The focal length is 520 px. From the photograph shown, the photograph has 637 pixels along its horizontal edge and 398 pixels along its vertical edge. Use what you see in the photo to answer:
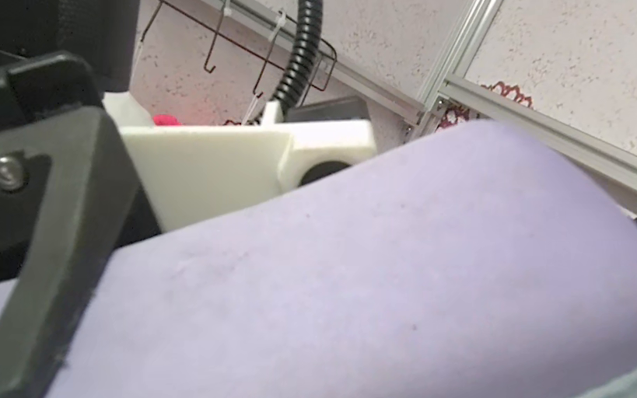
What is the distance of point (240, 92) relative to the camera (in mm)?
694

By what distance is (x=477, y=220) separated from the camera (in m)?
0.10

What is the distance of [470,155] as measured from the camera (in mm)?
116

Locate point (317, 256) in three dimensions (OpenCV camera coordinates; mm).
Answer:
(0, 10, 97)

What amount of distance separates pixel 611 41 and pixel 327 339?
674mm

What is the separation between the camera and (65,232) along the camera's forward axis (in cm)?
10.7

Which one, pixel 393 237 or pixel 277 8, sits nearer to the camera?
pixel 393 237

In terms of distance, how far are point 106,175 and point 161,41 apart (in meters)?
0.55

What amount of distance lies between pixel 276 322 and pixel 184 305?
19 mm

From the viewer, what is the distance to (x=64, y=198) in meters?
0.12

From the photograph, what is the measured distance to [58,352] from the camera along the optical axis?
87mm

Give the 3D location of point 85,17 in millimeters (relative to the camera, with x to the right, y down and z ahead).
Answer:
(-82, -58, 200)

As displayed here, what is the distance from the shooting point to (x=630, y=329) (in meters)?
0.08

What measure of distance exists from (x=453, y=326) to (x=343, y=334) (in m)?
0.02

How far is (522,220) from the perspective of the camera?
0.317 ft

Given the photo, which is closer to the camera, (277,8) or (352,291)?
(352,291)

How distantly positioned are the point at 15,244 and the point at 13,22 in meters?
0.11

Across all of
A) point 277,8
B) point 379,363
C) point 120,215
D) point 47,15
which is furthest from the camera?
point 277,8

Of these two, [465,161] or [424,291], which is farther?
[465,161]

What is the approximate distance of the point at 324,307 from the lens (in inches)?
3.39

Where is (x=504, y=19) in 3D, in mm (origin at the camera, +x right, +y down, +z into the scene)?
(270, -235, 781)

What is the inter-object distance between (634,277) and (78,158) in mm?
117

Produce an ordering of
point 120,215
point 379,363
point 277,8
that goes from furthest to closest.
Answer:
point 277,8
point 120,215
point 379,363
